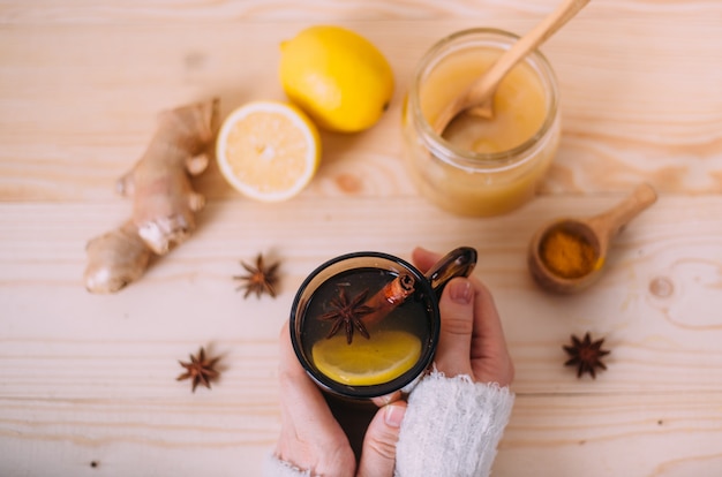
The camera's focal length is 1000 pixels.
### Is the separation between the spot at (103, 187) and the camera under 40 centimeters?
No.

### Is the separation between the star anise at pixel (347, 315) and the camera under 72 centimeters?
Yes.

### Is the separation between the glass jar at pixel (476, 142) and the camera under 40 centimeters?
No.

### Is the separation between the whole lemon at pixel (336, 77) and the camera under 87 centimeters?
Yes.

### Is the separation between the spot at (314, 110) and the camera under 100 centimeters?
Yes.

